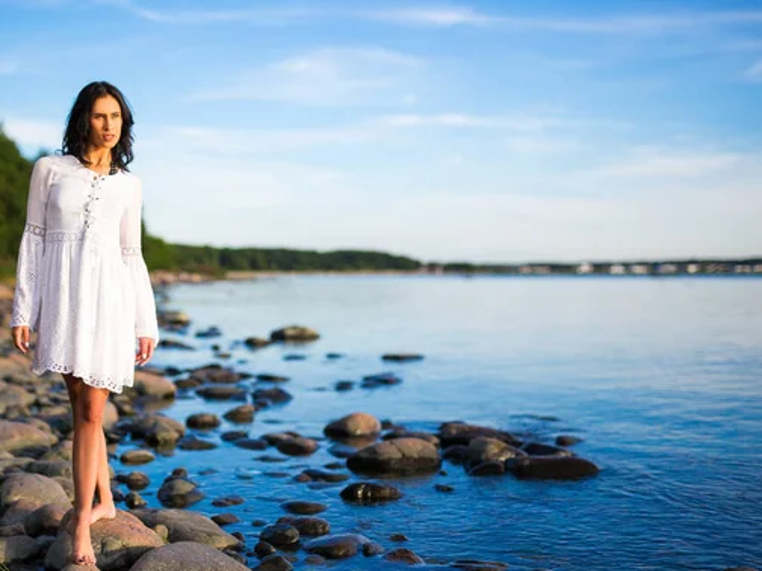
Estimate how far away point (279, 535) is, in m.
6.55
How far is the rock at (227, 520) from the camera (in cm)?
713.5
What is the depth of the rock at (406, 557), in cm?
628.1
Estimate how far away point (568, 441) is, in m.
10.99
